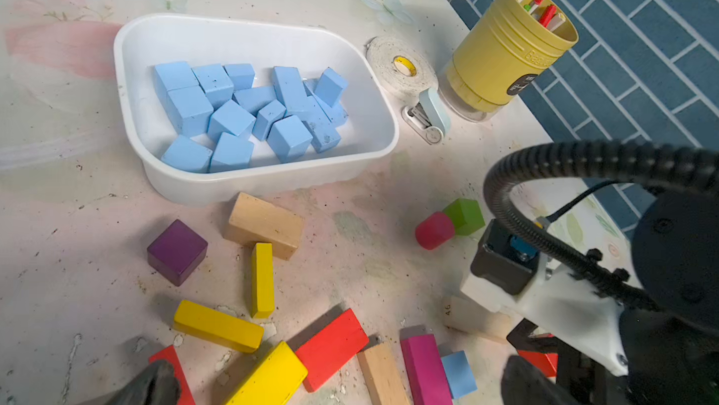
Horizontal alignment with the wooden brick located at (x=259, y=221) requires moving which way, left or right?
I'd say left.
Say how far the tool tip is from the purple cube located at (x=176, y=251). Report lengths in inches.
About 7.1 in from the purple cube located at (x=176, y=251).
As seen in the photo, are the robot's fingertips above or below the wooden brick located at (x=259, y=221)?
The robot's fingertips appear below the wooden brick located at (x=259, y=221) in the photo.
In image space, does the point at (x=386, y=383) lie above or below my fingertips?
The point at (x=386, y=383) appears below the fingertips in the image.
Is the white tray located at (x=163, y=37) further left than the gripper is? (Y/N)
Y
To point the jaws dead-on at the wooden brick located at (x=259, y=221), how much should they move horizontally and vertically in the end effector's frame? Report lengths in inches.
To line the gripper up with the wooden brick located at (x=259, y=221) in its own frame, it should move 2.5 in to the left and 2.7 in down.
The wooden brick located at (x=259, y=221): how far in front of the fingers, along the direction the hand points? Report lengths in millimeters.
The wooden brick located at (x=259, y=221): 163 mm.
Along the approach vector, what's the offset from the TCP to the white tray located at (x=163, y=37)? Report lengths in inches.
10.1 in in the pointing direction.
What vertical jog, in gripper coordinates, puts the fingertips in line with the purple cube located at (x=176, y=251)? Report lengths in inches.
For the arm to point straight at the purple cube located at (x=176, y=251), its up/down shift in the gripper's frame is 2.6 in down.
